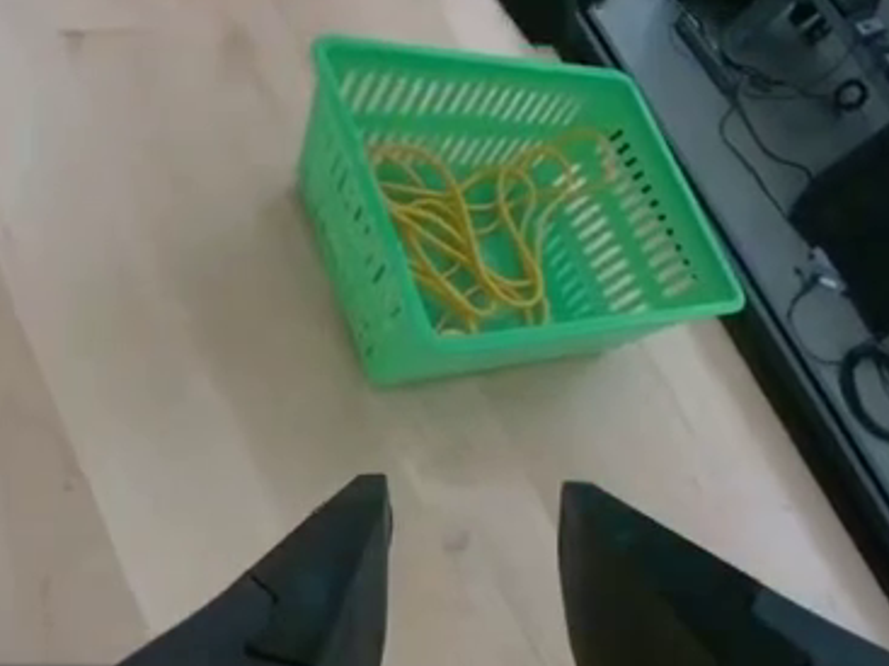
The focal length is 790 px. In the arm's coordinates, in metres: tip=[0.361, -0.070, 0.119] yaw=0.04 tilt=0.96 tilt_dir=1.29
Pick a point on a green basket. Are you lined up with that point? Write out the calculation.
Green basket: pixel (635, 270)
Going straight down, the gripper lands at: (247, 661)
Offset right in the picture ≈ 0.143 m
Offset up in the picture ≈ 0.163 m
Picture right, in the arm's axes = (cos(yaw), sin(yaw)) = (cos(0.04), sin(0.04)) = (0.999, 0.040)
Picture up, in the arm's axes = (-sin(yaw), cos(yaw)) = (-0.040, 0.999)
Move = offset right * picture right + offset up * picture up = 0.143 * (0.999, 0.040) + 0.163 * (-0.040, 0.999) = (0.136, 0.169) m
New position = tip + move = (0.361, -0.070) + (0.136, 0.169) = (0.497, 0.099) m
Distance to move = sqrt(0.136^2 + 0.169^2) = 0.217 m
Lined up (within 0.02 m)? 0.217 >= 0.02, so no
